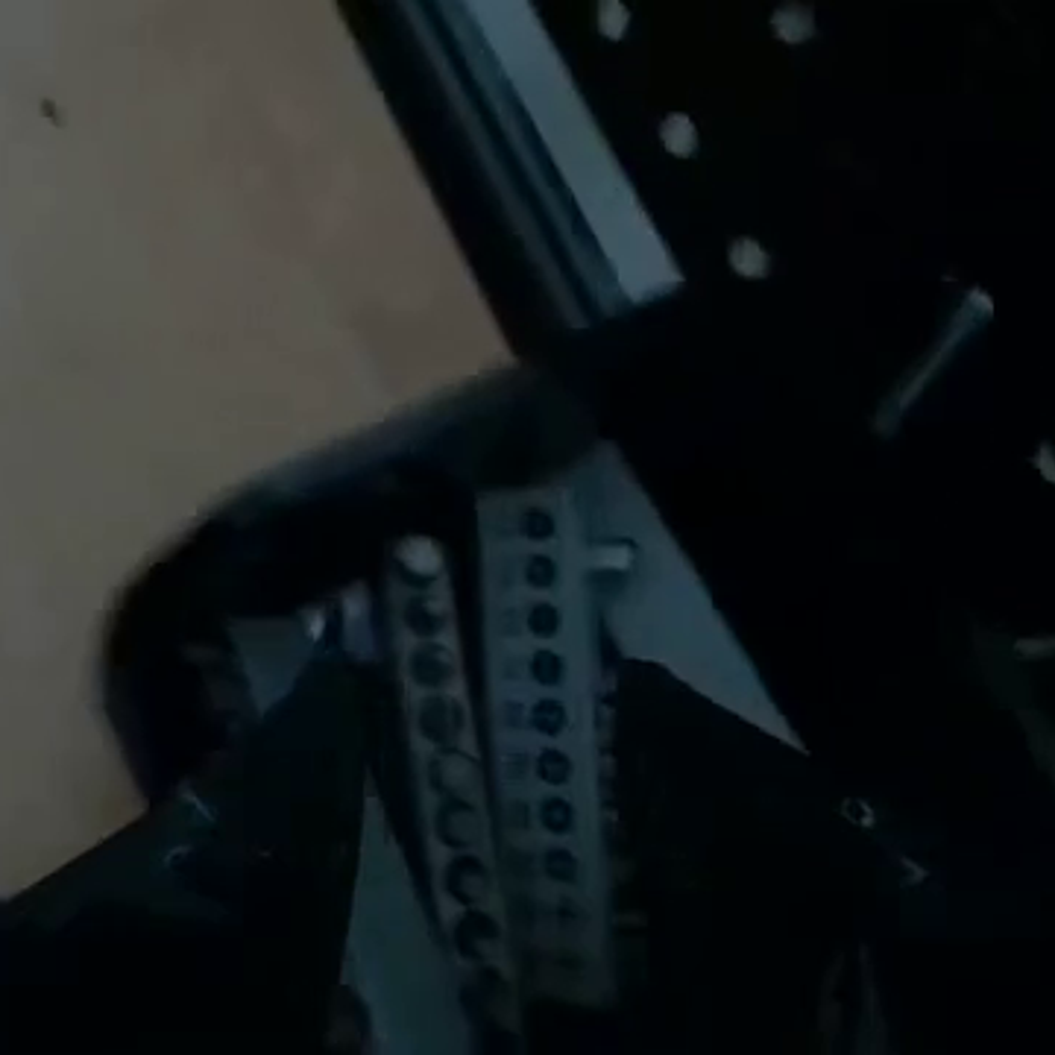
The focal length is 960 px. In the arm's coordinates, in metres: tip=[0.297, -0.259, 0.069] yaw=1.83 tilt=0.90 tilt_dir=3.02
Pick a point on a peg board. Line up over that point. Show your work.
Peg board: at (971, 294)
Going straight down, the gripper lands at: (393, 743)
Error right in the picture ≈ 0.096 m
Error up in the picture ≈ 0.082 m
Picture right, in the arm's axes = (cos(yaw), sin(yaw)) = (cos(1.83), sin(1.83)) = (-0.256, 0.967)
Picture up, in the arm's axes = (-sin(yaw), cos(yaw)) = (-0.967, -0.256)
Move = error right * picture right + error up * picture up = 0.096 * (-0.256, 0.967) + 0.082 * (-0.967, -0.256) = (-0.104, 0.072) m
Goal = tip + move = (0.297, -0.259) + (-0.104, 0.072) = (0.193, -0.187) m
Distance to move = sqrt((-0.104)^2 + 0.072^2) = 0.126 m
Lined up before moving (within 0.02 m)? 0.126 >= 0.02, so no
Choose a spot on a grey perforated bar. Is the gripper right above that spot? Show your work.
Grey perforated bar: at (455, 807)
Going straight down, the gripper lands at: (393, 743)
Error right in the picture ≈ 0.009 m
Error up in the picture ≈ -0.008 m
Picture right, in the arm's axes = (cos(yaw), sin(yaw)) = (cos(1.83), sin(1.83)) = (-0.256, 0.967)
Picture up, in the arm's axes = (-sin(yaw), cos(yaw)) = (-0.967, -0.256)
Move = error right * picture right + error up * picture up = 0.009 * (-0.256, 0.967) + (-0.008) * (-0.967, -0.256) = (0.005, 0.011) m
Goal = tip + move = (0.297, -0.259) + (0.005, 0.011) = (0.302, -0.248) m
Distance to move = sqrt(0.005^2 + 0.011^2) = 0.012 m
Lined up (within 0.02 m)? 0.012 < 0.02, so yes
